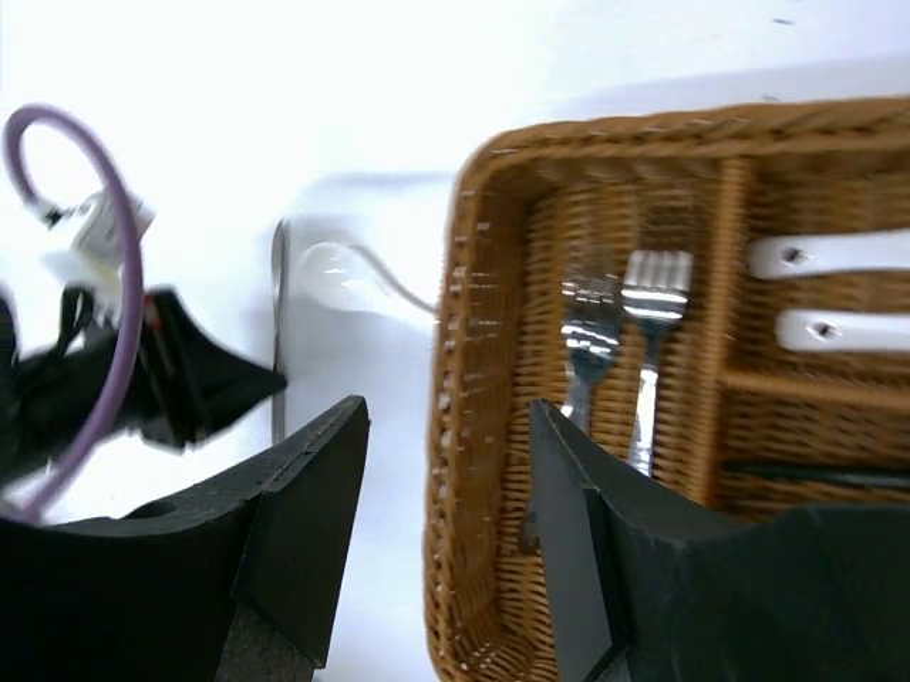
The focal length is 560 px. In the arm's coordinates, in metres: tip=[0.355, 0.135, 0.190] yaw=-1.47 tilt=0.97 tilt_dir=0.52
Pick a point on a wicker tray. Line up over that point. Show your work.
Wicker tray: pixel (612, 134)
Where the gripper would land: (619, 370)
Error right in the image ≈ 0.012 m
Error up in the image ≈ 0.103 m
Image right, in the arm's axes = (cos(yaw), sin(yaw)) = (cos(-1.47), sin(-1.47)) = (0.101, -0.995)
Image up, in the arm's axes = (-sin(yaw), cos(yaw)) = (0.995, 0.101)
Move = error right · image right + error up · image up = 0.012 · (0.101, -0.995) + 0.103 · (0.995, 0.101) = (0.104, -0.002) m
Goal = tip + move = (0.355, 0.135) + (0.104, -0.002) = (0.459, 0.133) m
Distance to move = √(0.104² + (-0.002)²) = 0.104 m
Lined up before the move (within 0.02 m)? 0.104 ≥ 0.02, so no
